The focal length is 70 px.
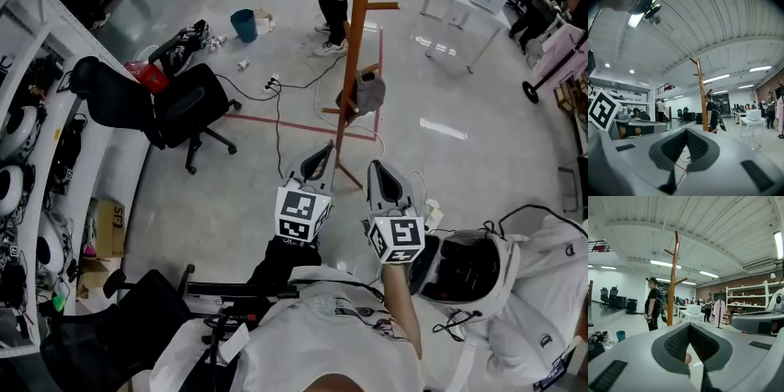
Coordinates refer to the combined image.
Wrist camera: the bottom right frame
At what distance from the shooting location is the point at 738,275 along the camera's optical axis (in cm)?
336.0

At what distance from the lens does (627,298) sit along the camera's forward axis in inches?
130.35

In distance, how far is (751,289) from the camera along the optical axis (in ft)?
7.903

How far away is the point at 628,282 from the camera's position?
3361 mm

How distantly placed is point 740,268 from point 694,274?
2.746 meters

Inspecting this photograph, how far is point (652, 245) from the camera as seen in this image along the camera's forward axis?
177.6 centimetres

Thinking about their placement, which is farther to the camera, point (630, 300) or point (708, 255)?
point (630, 300)

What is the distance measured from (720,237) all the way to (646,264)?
333.4cm

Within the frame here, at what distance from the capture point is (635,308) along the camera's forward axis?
134.46 inches

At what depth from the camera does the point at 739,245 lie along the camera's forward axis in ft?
4.581

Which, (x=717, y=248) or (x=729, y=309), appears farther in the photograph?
(x=729, y=309)

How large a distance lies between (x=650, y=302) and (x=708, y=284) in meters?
4.746

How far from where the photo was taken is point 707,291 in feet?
16.989

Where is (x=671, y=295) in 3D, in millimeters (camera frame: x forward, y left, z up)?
(385, 82, -8)

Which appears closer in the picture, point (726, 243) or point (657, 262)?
point (726, 243)

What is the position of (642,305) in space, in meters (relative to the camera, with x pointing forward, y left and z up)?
(3.659, 2.621, -0.716)

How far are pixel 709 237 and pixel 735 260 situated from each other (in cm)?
150.7
